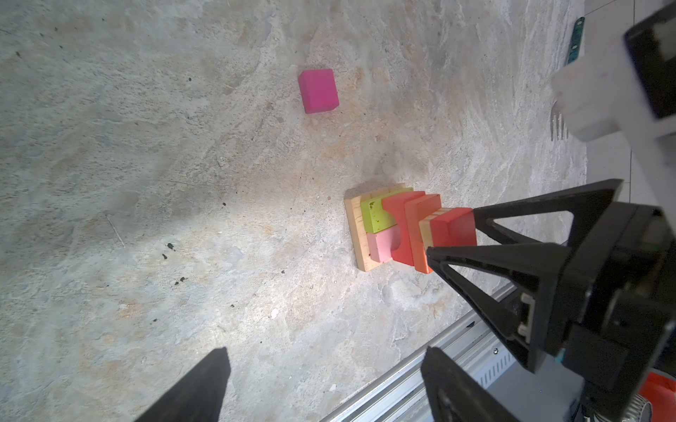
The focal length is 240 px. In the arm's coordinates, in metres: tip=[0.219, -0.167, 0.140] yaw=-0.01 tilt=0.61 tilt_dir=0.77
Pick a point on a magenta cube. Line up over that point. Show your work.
Magenta cube: pixel (315, 81)
Going straight down, the gripper lands at: (256, 278)
Error right in the image ≈ 0.049 m
Error up in the image ≈ 0.165 m
Image right, in the arm's axes = (cos(yaw), sin(yaw)) = (cos(-0.01), sin(-0.01)) = (1.000, -0.010)
Image up, in the arm's axes = (-sin(yaw), cos(yaw)) = (0.010, 1.000)
Move = error right × image right + error up × image up = 0.049 × (1.000, -0.010) + 0.165 × (0.010, 1.000) = (0.051, 0.165) m
New position = tip + move = (0.219, -0.167) + (0.051, 0.165) = (0.270, -0.002) m
Length of the move = √(0.051² + 0.165²) = 0.173 m
Lined up already (within 0.02 m)? 0.173 ≥ 0.02, so no
